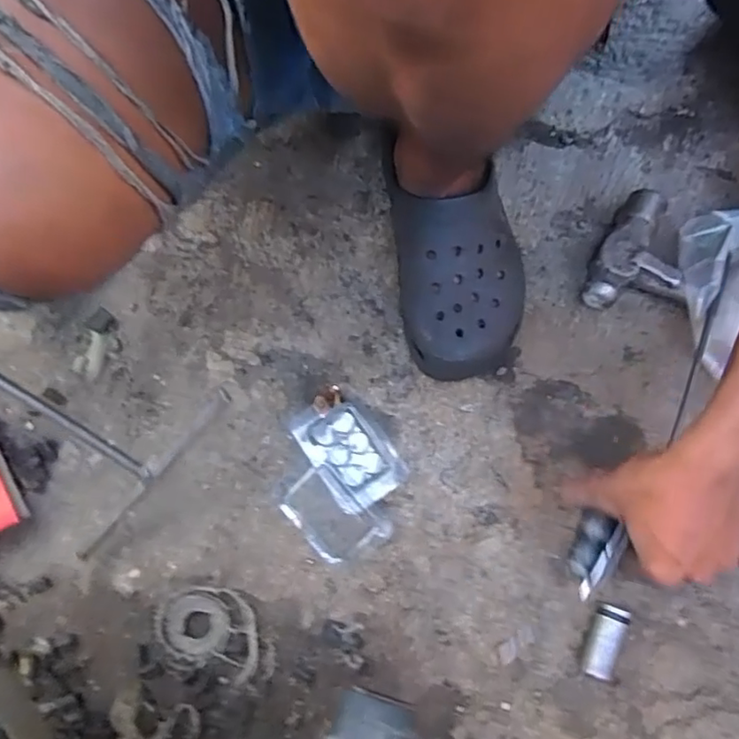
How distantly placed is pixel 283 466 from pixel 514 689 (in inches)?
10.87

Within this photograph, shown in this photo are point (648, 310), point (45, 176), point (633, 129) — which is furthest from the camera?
point (633, 129)

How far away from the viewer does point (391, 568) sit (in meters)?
0.50

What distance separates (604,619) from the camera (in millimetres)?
455

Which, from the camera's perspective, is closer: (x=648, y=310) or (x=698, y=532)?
(x=698, y=532)

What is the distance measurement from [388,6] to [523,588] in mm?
447

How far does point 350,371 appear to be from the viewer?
0.55 m

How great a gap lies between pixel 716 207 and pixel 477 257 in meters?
0.27

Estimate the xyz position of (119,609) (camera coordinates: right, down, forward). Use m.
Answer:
(-0.215, 0.210, 0.505)

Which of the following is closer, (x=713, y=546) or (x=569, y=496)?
(x=713, y=546)

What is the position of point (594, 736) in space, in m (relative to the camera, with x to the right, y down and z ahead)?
(0.188, 0.305, 0.453)

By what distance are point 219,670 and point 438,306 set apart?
14.43 inches

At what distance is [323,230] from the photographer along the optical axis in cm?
59.6

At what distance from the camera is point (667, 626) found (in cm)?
47.1

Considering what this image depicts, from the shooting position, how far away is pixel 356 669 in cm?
47.5

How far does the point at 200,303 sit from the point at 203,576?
0.26 metres

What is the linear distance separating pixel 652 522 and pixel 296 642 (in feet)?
1.01

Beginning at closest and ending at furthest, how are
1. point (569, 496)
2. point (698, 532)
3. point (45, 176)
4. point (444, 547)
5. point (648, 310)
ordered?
point (45, 176) < point (698, 532) < point (569, 496) < point (444, 547) < point (648, 310)

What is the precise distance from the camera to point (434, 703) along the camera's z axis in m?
0.47

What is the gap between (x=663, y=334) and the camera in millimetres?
543

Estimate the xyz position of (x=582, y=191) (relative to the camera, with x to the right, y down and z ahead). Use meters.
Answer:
(0.221, -0.180, 0.598)

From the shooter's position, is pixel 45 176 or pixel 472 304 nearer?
pixel 45 176

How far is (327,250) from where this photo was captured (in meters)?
0.59
